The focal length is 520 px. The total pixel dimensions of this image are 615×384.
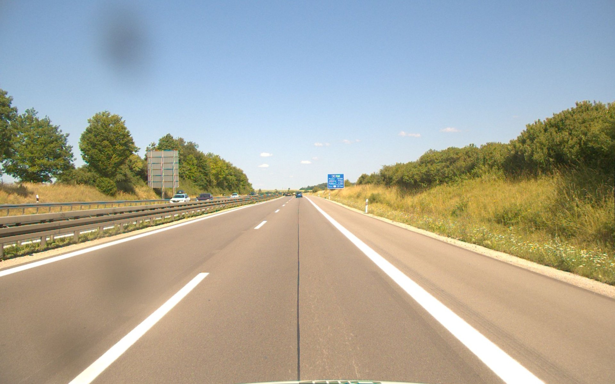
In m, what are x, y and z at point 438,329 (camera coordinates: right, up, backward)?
(1.44, -1.52, -5.89)

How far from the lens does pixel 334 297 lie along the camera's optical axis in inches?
294

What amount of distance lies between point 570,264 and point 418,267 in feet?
11.0

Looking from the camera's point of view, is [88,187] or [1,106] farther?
[88,187]

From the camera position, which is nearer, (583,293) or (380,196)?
(583,293)

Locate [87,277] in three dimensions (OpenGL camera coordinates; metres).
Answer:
(-3.96, -1.49, -9.09)

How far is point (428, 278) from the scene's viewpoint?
9.30 meters

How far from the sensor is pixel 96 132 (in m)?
62.7

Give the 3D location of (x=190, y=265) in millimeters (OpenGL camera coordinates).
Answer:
(-2530, -1516, -10719)

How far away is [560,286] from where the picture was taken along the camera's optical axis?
8694 mm

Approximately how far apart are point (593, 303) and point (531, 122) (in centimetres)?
2241

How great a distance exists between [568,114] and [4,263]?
23489mm

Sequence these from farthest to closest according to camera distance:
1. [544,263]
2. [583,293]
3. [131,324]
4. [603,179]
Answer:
[603,179]
[544,263]
[583,293]
[131,324]

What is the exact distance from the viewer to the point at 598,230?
14.1m

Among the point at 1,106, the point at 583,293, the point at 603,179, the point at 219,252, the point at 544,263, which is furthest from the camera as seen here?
the point at 1,106

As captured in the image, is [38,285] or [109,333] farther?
[38,285]

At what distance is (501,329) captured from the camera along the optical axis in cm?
586

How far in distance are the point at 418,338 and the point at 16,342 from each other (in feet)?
13.6

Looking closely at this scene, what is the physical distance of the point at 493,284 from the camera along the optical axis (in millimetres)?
8784

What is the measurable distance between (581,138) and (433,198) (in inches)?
524

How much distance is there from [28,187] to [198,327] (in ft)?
162

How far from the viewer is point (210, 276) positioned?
9235 mm

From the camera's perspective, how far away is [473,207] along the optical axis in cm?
2509
